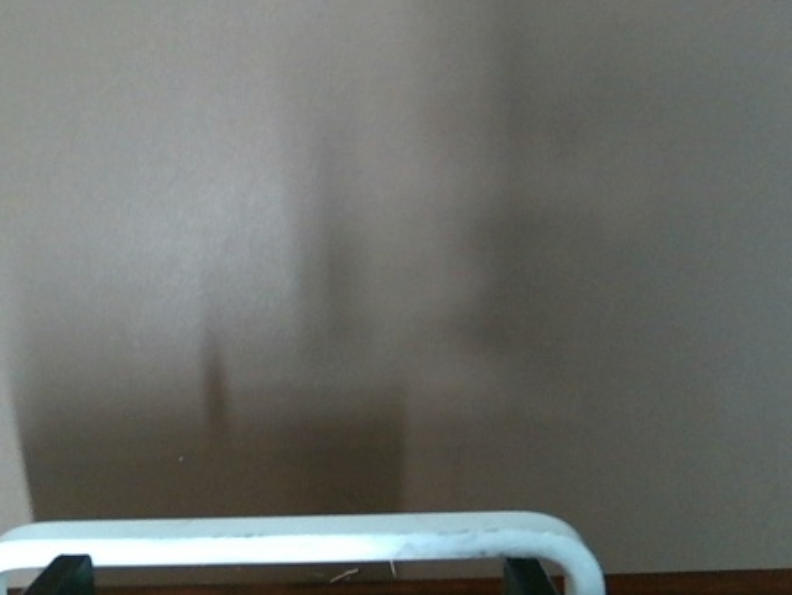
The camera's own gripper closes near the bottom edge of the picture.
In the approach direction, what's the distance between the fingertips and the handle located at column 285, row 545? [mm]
12 mm
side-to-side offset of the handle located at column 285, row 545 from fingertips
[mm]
left 4 mm
